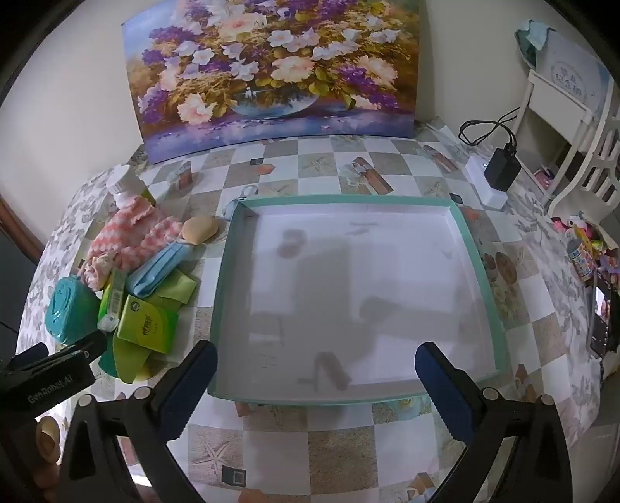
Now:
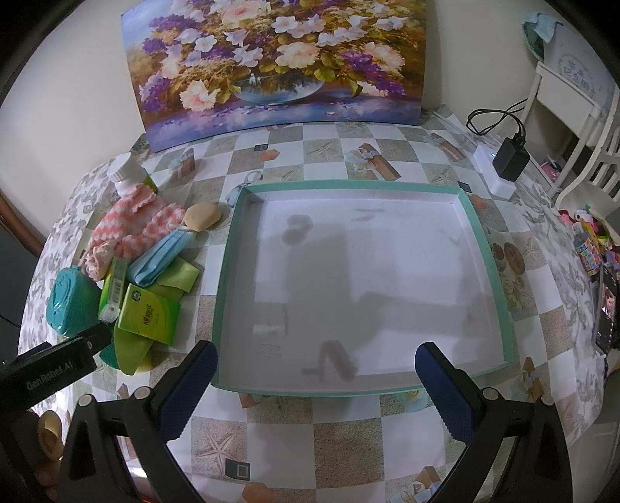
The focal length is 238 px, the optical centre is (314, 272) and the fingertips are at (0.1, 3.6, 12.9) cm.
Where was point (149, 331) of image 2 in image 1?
[147, 340]
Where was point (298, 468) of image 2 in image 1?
[292, 475]
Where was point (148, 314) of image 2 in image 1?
[147, 324]
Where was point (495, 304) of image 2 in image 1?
[486, 314]
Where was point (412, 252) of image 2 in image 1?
[405, 264]
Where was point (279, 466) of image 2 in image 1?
[274, 473]
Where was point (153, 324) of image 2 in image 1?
[151, 334]
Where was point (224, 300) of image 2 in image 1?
[221, 311]
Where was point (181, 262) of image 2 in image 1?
[179, 274]
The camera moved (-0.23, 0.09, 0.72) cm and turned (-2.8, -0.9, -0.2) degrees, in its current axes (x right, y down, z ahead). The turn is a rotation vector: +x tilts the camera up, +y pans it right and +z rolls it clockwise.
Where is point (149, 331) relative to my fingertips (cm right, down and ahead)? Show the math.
Same point in image 1: (147, 340)
Lens distortion: too large to triangulate
Depth ≈ 19.2 cm
Right of the camera ≈ -16.5 cm
Down from the camera ≈ 5.8 cm
Offset = (right, down, depth) - fingertips = (-16.5, 5.8, 19.2) - (0.1, 3.6, 12.9) = (-16.6, 2.2, 6.3) cm
Between the fingers? no
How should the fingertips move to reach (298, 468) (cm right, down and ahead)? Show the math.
Same point in image 1: (292, 475)
Lens distortion: too large to triangulate
Depth ≈ 15.7 cm
Right of the camera ≈ -1.4 cm
Down from the camera ≈ 17.3 cm
Offset = (right, down, depth) - fingertips = (-1.4, 17.3, 15.7) - (0.1, 3.6, 12.9) = (-1.5, 13.7, 2.8) cm
Between the fingers? no
